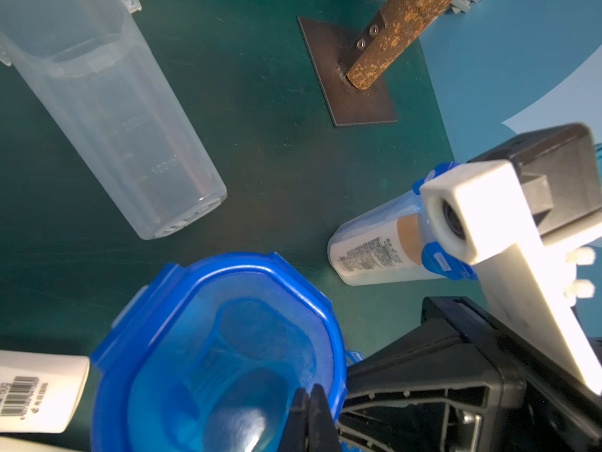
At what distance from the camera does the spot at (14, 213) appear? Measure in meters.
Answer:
About 0.170 meters
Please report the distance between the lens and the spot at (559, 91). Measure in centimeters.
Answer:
About 40.1 centimeters
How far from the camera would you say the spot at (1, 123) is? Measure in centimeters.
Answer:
About 17.7 centimeters
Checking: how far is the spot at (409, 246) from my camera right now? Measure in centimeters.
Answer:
About 20.2 centimeters
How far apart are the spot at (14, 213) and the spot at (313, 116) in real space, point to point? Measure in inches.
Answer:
About 10.7 inches
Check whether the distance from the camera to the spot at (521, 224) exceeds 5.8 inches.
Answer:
No
